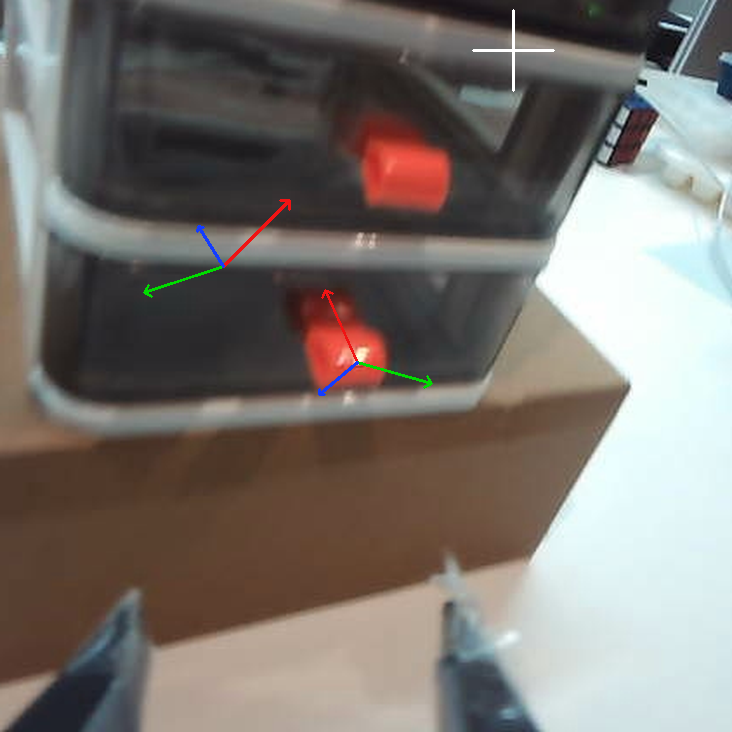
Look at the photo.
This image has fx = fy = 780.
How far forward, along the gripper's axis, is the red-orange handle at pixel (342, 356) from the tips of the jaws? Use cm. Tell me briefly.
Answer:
Approximately 9.8 cm.
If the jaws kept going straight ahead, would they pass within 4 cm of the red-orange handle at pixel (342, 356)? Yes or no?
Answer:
Yes.
